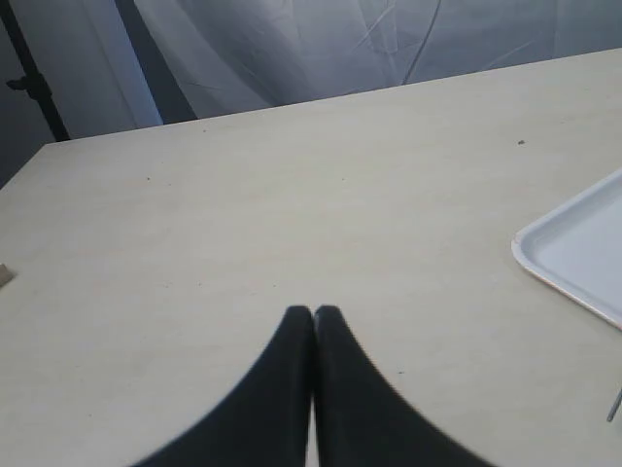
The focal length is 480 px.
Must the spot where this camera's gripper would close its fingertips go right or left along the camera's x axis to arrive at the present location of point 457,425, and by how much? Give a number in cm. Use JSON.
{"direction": "right", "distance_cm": 7.7}

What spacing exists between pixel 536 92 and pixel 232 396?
1.909ft

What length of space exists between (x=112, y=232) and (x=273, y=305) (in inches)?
8.11

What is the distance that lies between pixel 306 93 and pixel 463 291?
0.536 metres

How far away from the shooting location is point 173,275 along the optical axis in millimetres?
395

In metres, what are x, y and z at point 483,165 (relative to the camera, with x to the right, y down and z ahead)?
(0.164, -0.043, 0.454)

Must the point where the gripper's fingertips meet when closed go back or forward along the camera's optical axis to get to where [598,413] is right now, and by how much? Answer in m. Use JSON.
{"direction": "forward", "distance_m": 0.129}

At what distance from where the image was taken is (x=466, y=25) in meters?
0.714

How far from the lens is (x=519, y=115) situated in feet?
1.717

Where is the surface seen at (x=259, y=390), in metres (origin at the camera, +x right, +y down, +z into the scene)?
(-0.008, 0.029, 0.078)

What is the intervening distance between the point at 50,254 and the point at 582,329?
438 mm

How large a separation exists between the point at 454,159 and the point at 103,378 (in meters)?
0.357

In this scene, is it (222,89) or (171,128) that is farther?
(222,89)

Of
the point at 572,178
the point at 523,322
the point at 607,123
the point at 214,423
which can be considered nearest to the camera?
the point at 214,423

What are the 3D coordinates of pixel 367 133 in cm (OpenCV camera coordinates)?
(6.7, -8.9, 54.7)

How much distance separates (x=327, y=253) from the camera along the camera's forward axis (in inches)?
15.27

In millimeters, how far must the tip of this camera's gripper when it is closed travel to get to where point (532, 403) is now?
196

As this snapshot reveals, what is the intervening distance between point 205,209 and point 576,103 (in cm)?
41.1

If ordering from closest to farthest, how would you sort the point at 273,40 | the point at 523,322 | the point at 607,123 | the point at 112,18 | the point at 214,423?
the point at 214,423 < the point at 523,322 < the point at 607,123 < the point at 273,40 < the point at 112,18

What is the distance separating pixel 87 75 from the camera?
0.877 meters

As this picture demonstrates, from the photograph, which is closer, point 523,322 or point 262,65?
point 523,322

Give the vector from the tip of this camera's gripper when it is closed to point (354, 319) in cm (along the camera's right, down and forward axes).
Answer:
(2.9, 4.2, 20.7)

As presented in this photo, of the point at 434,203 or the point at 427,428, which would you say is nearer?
the point at 427,428

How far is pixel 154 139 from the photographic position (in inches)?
24.95

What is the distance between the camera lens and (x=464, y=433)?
252mm

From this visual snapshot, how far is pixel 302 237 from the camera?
409mm

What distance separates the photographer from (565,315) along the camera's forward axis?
0.301m
